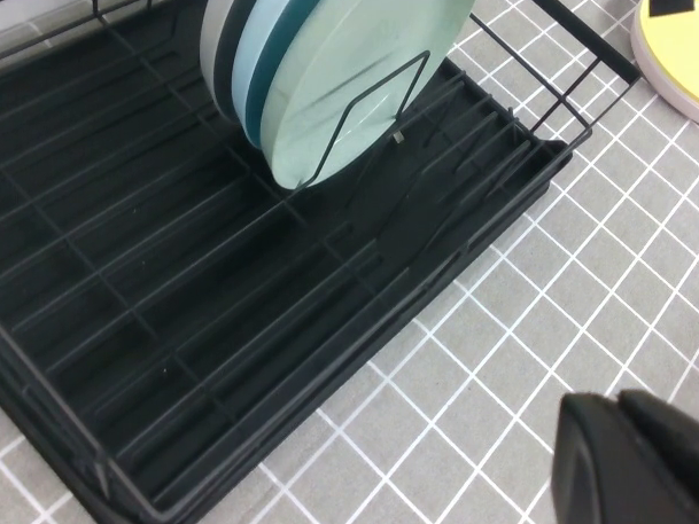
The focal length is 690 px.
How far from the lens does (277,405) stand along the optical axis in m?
0.413

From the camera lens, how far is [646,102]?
0.685m

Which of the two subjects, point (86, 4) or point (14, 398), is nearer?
point (14, 398)

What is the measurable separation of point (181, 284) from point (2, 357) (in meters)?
0.109

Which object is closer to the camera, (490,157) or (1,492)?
(1,492)

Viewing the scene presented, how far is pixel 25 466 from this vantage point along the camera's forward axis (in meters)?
0.375

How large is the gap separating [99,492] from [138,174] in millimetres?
209

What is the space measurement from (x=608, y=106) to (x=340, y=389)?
389 mm

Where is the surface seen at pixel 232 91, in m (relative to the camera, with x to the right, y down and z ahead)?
(-0.066, -0.097, 0.392)

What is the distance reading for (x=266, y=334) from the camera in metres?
0.433

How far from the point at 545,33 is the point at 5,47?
481mm

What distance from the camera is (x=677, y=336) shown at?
1.797 feet

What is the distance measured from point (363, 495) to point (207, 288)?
160 mm

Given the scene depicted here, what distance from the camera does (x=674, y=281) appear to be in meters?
0.576

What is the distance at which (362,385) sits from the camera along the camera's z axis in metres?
0.453

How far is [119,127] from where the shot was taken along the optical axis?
0.480 metres

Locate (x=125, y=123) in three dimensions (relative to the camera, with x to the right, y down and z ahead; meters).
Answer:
(-0.156, -0.097, 0.484)

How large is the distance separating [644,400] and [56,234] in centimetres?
39.4

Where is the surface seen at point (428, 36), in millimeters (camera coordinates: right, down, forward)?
(51, -147, 455)

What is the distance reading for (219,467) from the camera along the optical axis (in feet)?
1.128
